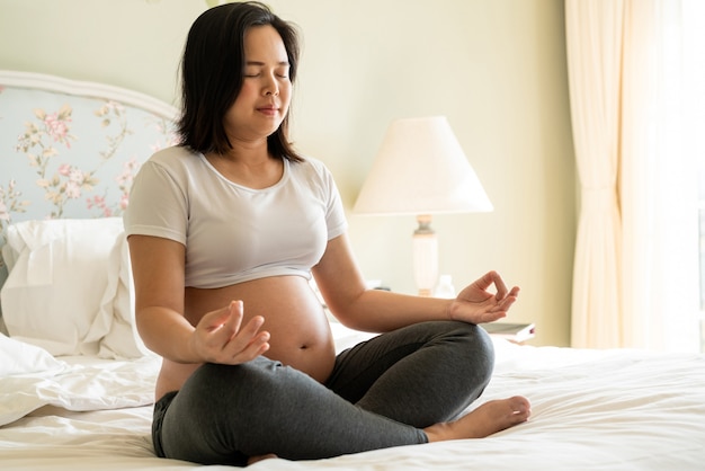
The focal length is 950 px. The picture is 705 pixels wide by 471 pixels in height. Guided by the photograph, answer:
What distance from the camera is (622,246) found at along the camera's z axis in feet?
14.5

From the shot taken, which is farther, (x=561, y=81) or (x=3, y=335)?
(x=561, y=81)

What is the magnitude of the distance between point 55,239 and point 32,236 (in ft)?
0.19

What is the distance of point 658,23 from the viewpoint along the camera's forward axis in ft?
13.9

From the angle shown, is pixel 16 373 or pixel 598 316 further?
pixel 598 316

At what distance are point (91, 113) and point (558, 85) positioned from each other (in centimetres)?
263

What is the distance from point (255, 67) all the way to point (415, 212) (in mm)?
1746

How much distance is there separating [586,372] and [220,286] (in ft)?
2.65

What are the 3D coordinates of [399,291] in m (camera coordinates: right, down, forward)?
(0.19, 0.23, 3.85)

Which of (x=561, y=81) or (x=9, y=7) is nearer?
(x=9, y=7)

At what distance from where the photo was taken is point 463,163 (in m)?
3.54

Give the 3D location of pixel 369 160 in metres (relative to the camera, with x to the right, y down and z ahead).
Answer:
(0.07, -0.30, 3.76)

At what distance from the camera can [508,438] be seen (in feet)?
4.50

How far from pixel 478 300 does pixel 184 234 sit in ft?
1.75

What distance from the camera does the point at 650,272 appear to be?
4316 millimetres

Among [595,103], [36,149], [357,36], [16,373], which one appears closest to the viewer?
[16,373]

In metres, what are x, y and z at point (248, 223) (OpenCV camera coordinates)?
(-0.18, -0.02, 1.63)

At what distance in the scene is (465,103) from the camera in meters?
4.18

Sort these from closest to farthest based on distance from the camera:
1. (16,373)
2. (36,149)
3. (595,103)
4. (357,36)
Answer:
(16,373), (36,149), (357,36), (595,103)

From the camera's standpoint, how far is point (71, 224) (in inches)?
99.7

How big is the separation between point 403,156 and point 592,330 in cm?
158

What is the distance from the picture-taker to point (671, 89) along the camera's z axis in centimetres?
424

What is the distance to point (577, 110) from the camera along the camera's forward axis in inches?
177
